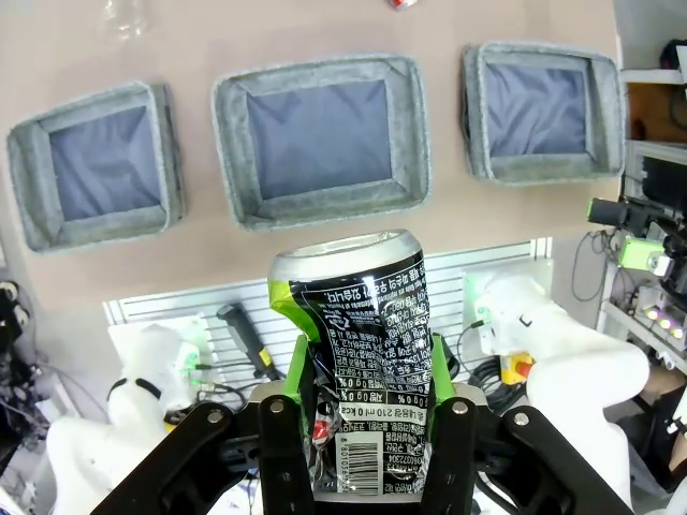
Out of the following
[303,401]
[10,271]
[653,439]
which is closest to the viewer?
[303,401]

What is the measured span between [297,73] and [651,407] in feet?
8.02

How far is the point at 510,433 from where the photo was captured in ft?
0.30

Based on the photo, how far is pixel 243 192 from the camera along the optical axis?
0.56m

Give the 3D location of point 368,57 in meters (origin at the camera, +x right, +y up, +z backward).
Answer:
(0.028, 0.270, -0.464)

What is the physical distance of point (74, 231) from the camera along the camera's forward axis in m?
0.56

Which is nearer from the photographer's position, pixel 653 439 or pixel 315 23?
pixel 315 23

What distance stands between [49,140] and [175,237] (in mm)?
294

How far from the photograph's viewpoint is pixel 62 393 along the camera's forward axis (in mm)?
1683

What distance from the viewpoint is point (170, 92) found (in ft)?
1.69

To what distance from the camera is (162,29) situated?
1.555 ft

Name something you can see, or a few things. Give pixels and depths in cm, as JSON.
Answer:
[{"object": "bench", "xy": [322, 33], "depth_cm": 51.1}, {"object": "dark can", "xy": [355, 322], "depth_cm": 11.1}]

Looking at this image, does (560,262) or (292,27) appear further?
(560,262)

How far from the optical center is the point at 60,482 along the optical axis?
0.42 m

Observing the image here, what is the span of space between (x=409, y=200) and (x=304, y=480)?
0.53 metres

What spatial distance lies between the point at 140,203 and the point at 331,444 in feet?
1.88

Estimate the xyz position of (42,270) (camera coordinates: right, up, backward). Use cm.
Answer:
(-58.4, -1.6, -58.3)

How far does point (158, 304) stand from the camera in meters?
0.79
